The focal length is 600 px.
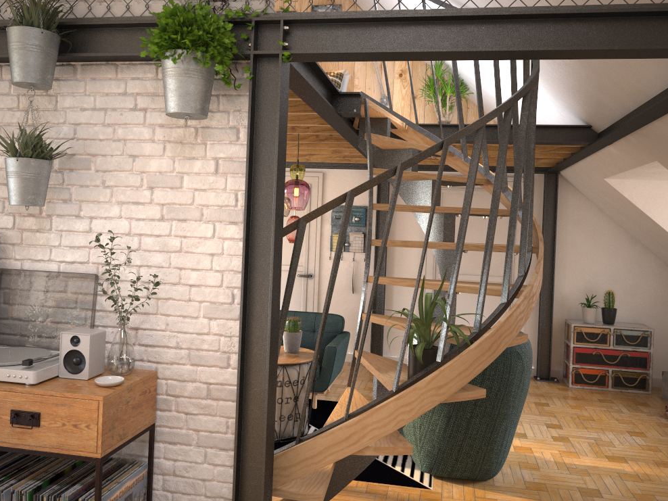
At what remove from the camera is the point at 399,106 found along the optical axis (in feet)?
23.4

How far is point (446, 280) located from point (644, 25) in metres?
1.80

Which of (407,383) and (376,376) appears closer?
(407,383)

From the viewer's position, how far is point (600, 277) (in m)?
6.81

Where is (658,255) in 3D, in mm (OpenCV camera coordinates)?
(3568, 51, 6561)

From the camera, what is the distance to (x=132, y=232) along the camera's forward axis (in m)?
2.73

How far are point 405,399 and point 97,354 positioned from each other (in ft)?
4.41

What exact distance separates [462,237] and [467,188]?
9.4 inches

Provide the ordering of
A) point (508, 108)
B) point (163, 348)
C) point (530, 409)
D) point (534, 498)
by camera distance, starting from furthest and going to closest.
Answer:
point (530, 409) → point (534, 498) → point (508, 108) → point (163, 348)

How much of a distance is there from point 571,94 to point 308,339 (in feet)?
10.7

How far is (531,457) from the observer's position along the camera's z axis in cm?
446

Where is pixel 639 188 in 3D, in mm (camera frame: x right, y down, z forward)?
(2848, -579, 5538)

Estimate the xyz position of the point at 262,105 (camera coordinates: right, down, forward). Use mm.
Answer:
(-307, -622, 2555)

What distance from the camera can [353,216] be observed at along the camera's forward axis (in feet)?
23.9

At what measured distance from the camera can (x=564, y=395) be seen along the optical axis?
6.20 metres

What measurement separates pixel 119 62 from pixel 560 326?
579 cm

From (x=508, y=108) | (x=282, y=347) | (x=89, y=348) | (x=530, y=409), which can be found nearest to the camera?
(x=89, y=348)

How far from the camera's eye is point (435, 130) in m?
4.83

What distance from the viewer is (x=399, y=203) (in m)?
7.21

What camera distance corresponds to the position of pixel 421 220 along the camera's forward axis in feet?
13.5

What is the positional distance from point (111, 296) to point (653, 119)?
3.15 metres

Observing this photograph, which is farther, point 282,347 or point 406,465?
point 282,347

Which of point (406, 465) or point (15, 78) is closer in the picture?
point (15, 78)
